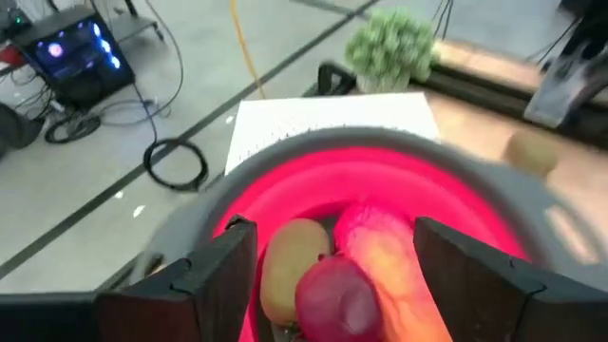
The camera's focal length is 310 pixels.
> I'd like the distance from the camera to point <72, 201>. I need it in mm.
approximately 1523 mm
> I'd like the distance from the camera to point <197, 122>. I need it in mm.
approximately 1822 mm
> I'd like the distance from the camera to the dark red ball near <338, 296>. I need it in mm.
approximately 143 mm
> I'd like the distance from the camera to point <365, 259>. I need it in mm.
approximately 185 mm
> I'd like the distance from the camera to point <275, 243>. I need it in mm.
approximately 199 mm
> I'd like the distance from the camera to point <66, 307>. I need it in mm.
approximately 36 mm
